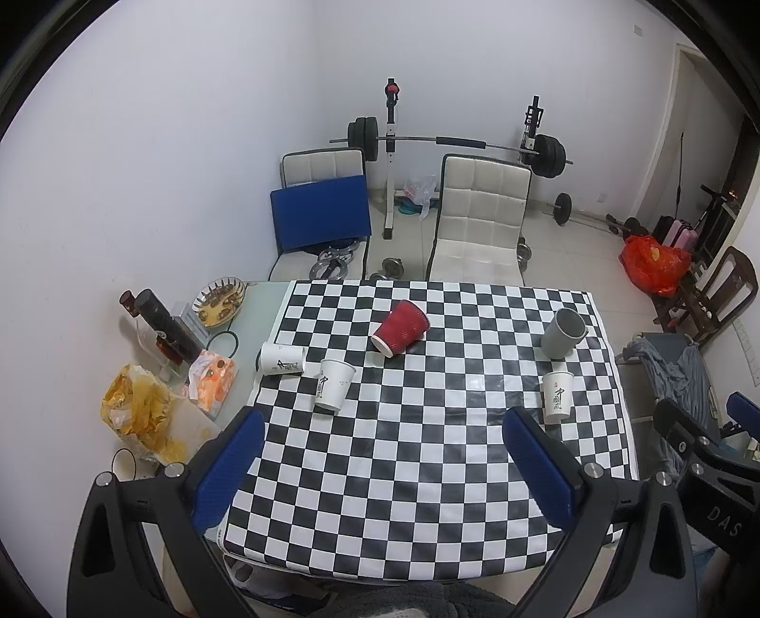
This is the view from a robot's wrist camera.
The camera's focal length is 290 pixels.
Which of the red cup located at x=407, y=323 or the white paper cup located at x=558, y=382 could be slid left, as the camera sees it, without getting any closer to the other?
the red cup
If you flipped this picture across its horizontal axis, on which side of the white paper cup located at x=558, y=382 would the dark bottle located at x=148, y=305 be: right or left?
left
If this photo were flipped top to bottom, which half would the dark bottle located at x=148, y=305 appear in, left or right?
left
